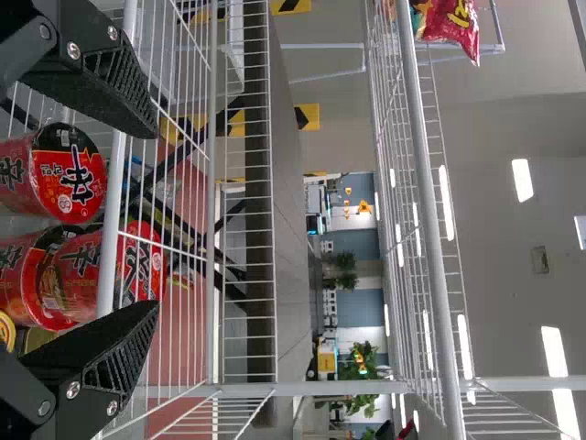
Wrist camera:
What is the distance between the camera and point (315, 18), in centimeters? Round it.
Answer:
The camera is 182 cm from point (315, 18).
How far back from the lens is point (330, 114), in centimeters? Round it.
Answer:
Around 171 cm.
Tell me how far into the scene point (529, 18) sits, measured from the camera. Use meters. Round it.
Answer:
About 1.67 m from the camera.
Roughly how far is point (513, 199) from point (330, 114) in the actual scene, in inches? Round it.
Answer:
I get 60 in.
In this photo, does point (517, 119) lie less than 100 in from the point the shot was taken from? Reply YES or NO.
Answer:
YES
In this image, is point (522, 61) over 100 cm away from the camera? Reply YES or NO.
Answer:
YES
